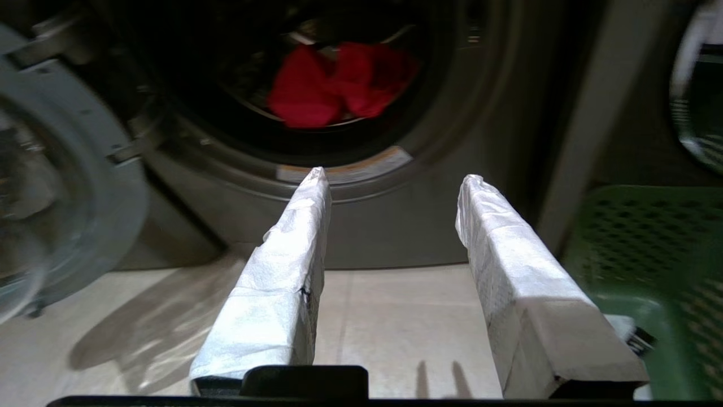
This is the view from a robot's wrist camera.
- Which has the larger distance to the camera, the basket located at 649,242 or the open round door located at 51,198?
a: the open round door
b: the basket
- b
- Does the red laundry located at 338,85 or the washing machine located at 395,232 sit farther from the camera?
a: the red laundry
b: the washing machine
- b
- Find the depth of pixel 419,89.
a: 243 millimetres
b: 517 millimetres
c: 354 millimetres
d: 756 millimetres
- b
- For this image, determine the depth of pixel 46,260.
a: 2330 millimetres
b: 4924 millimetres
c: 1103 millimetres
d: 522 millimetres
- d
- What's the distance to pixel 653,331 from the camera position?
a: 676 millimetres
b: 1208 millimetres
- a
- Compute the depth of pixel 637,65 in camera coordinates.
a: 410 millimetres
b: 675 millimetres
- a
